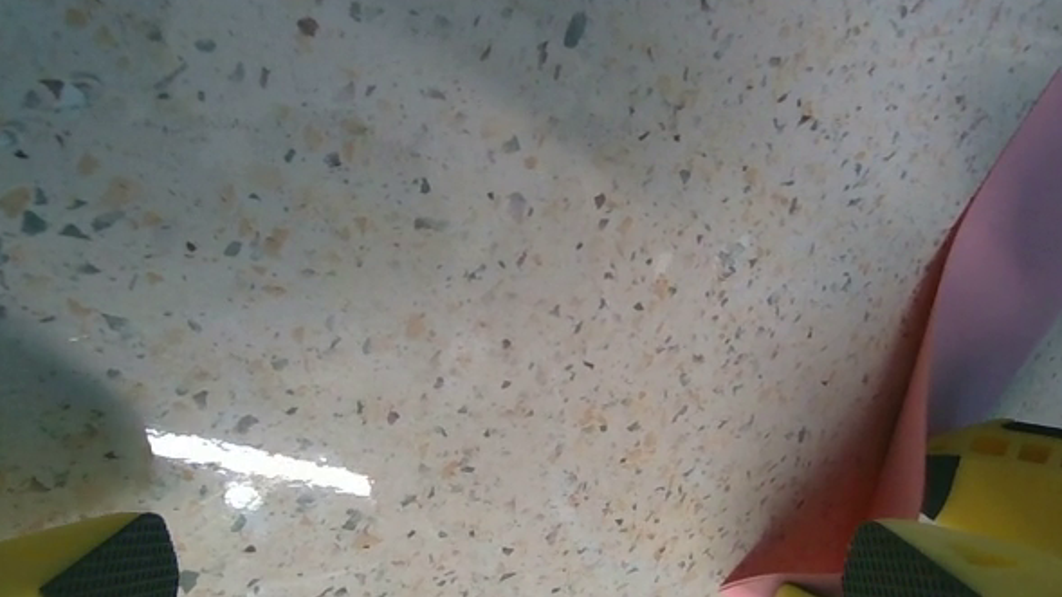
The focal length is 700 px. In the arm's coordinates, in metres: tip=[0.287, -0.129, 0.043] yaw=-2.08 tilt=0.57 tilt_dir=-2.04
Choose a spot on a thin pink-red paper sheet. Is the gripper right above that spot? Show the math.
Thin pink-red paper sheet: at (1008, 253)
Spot straight below the gripper: (400, 421)
Gap right in the picture ≈ 0.201 m
Gap up in the picture ≈ -0.013 m (as if seen from straight overhead; perspective puts the point's pixel above the landing spot)
Picture right, in the arm's axes = (cos(yaw), sin(yaw)) = (cos(-2.08), sin(-2.08)) = (-0.487, -0.873)
Picture up, in the arm's axes = (-sin(yaw), cos(yaw)) = (0.873, -0.487)
Move = gap right · picture right + gap up · picture up = 0.201 · (-0.487, -0.873) + (-0.013) · (0.873, -0.487) = (-0.109, -0.169) m
Target = tip + move = (0.287, -0.129) + (-0.109, -0.169) = (0.178, -0.298) m
Distance to move = √((-0.109)² + (-0.169)²) = 0.201 m
Lined up (within 0.02 m)? 0.201 ≥ 0.02, so no
